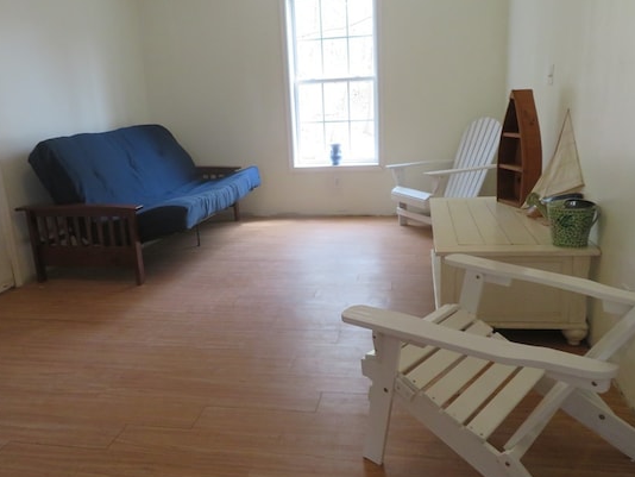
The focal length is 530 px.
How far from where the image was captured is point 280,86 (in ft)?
15.6

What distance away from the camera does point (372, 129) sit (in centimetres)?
480

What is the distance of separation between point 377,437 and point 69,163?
8.89 feet

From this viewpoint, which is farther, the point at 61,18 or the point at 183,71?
the point at 183,71

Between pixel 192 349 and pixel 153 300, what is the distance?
0.73 m

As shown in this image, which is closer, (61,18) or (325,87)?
(61,18)

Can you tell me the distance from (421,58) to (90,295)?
126 inches

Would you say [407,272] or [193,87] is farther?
[193,87]

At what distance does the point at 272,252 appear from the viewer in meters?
3.80

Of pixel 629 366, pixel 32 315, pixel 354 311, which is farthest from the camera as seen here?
pixel 32 315

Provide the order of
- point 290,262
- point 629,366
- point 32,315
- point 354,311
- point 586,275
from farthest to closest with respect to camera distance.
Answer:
1. point 290,262
2. point 32,315
3. point 586,275
4. point 629,366
5. point 354,311

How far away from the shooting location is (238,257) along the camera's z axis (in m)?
3.72

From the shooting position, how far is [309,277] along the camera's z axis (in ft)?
10.6

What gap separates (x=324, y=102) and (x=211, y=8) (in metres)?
1.28

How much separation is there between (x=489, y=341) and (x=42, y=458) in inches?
54.8

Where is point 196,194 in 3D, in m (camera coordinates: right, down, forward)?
(-0.87, -0.32, 3.81)

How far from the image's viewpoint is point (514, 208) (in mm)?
2765

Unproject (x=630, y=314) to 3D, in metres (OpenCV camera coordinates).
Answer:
(0.74, 0.18, 1.25)

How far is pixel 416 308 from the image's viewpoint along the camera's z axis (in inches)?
105

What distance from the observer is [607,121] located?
202 centimetres

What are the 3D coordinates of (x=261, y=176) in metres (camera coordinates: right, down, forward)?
(-0.53, -0.58, 5.00)

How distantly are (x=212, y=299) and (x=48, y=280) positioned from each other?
124cm

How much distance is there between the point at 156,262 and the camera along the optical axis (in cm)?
368
